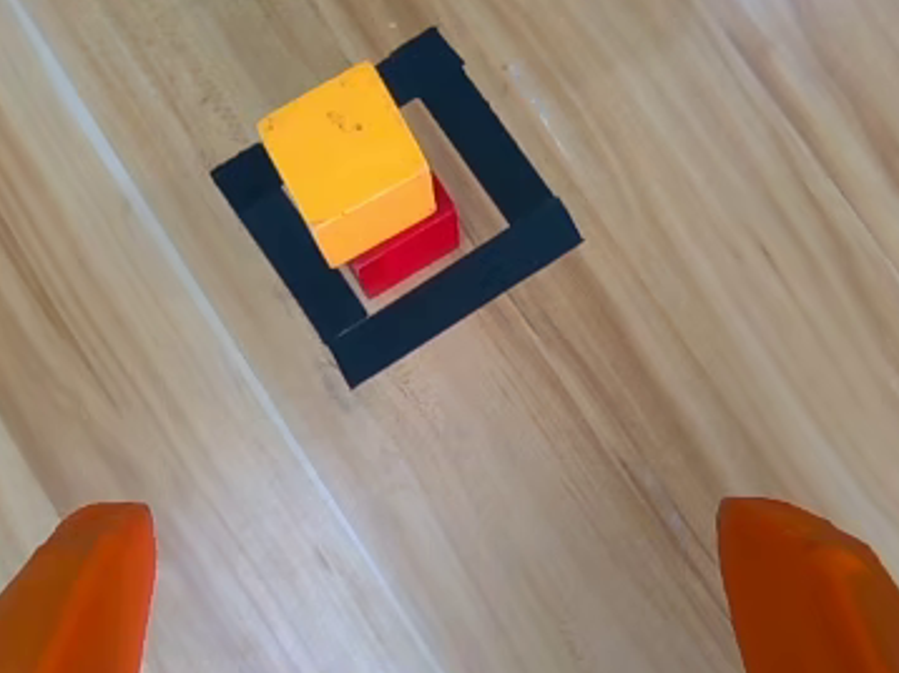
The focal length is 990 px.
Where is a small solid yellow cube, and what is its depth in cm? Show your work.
Location: (340, 144)
Edges: (309, 91), (391, 235)
Size in the image = sqrt((391 - 309)**2 + (235 - 91)**2) = 166 px
True size ~ 5.0 cm
Depth = focal length * true size / size in the image = 990 * 5.0 / 166 = 29.8 cm
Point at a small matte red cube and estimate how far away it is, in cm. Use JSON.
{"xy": [430, 239], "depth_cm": 34.2}
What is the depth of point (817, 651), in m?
0.116
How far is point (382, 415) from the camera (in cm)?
36.5
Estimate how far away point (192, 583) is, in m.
0.366
